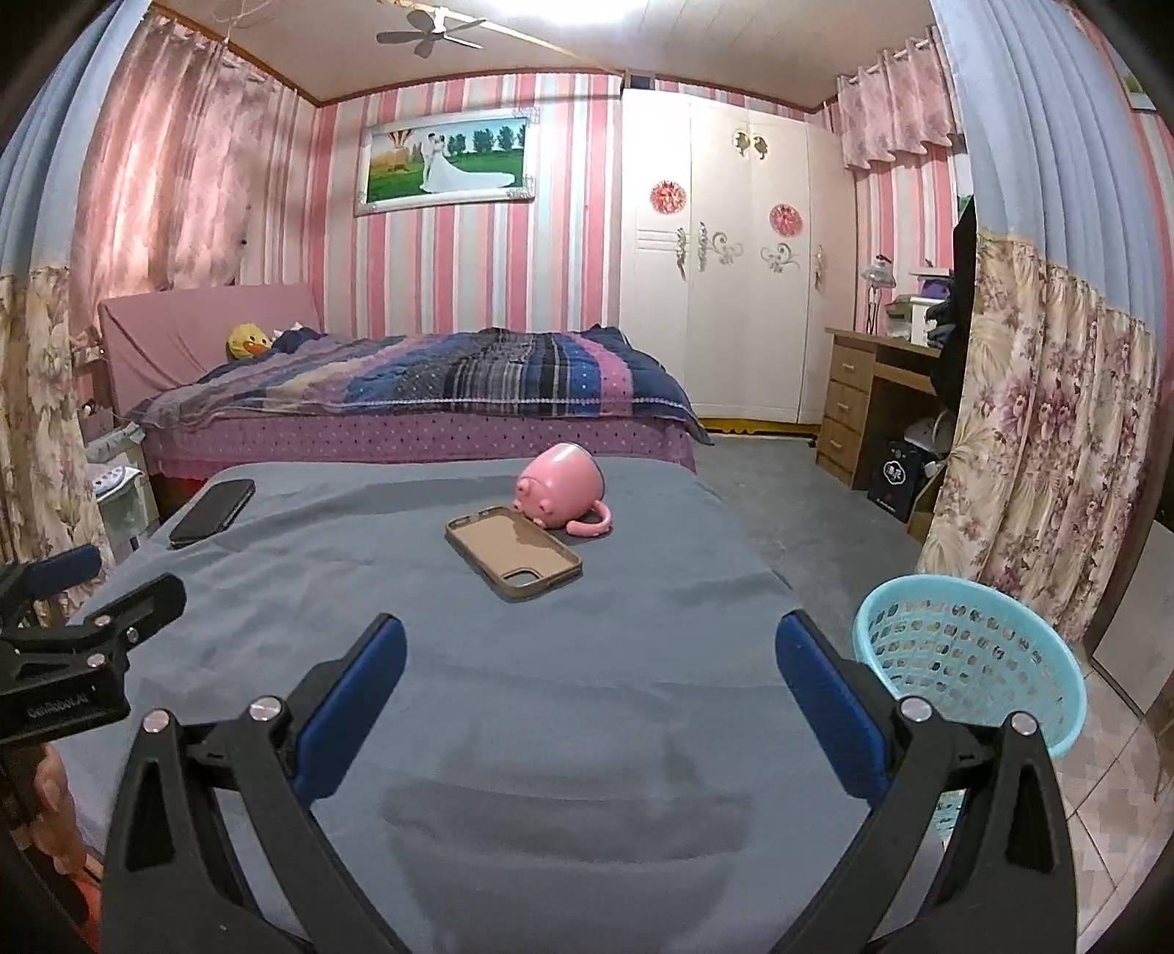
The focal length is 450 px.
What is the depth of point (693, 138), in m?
2.042
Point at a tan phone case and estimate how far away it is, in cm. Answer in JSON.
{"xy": [499, 541], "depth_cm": 42.5}
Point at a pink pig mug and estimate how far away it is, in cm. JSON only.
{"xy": [560, 485], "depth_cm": 43.5}
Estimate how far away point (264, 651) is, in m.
0.255
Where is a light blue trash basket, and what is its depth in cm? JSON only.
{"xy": [947, 641], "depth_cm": 34.2}
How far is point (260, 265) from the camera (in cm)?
212.3
